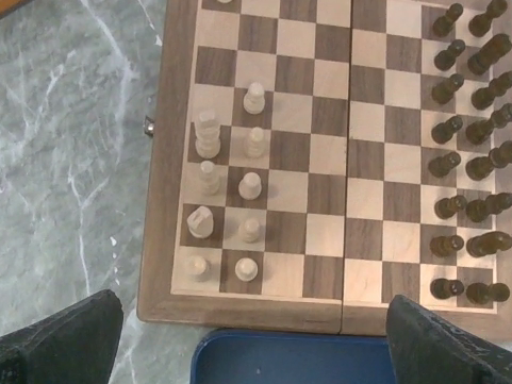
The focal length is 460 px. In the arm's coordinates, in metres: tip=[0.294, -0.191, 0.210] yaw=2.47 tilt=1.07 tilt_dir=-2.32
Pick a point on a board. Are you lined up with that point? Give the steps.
Board: at (301, 39)
Spot straight below the gripper: (229, 314)
Offset right in the picture ≈ 0.051 m
Offset up in the picture ≈ 0.212 m
Picture right, in the arm's axes = (cos(yaw), sin(yaw)) = (cos(2.47), sin(2.47)) = (-0.783, 0.622)
Picture up, in the arm's axes = (-sin(yaw), cos(yaw)) = (-0.622, -0.783)
Move = offset right · picture right + offset up · picture up = 0.051 · (-0.783, 0.622) + 0.212 · (-0.622, -0.783) = (-0.172, -0.134) m
Target = tip + move = (0.294, -0.191) + (-0.172, -0.134) = (0.122, -0.325) m
Distance to move = √((-0.172)² + (-0.134)²) = 0.218 m
Lined up (within 0.02 m)? 0.218 ≥ 0.02, so no
